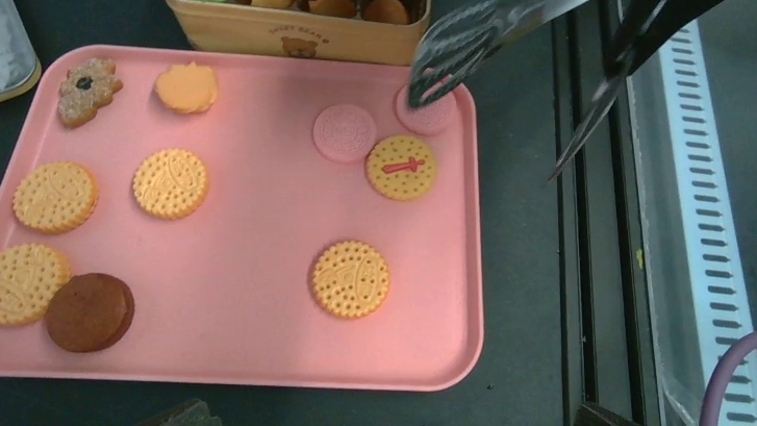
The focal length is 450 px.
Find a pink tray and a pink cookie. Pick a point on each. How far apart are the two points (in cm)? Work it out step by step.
Pink tray: at (231, 326), depth ≈ 27.3 cm
Pink cookie: at (345, 128), depth ≈ 32.2 cm
Offset in the image plane ≈ 14.0 cm
Depth offset = 32.2 − 27.3 = 4.9 cm
Distance = √(offset in the image plane² + depth offset²) = √(14.0² + 4.9²) = 14.8 cm
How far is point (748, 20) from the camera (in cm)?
39.3
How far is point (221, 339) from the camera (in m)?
0.270
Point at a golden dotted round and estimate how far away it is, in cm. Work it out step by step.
Pixel: (170, 183)
Opposite edges: (144, 210), (197, 157)
Span in pixels = √((197 − 144)² + (210 − 157)²) = 75 px
True span ≈ 4.6 cm
Distance from the camera = focal length × true span / span in pixels = 450 × 4.6 / 75 = 27.6 cm
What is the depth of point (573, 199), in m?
0.322
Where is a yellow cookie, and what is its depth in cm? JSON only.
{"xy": [23, 274], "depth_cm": 26.5}
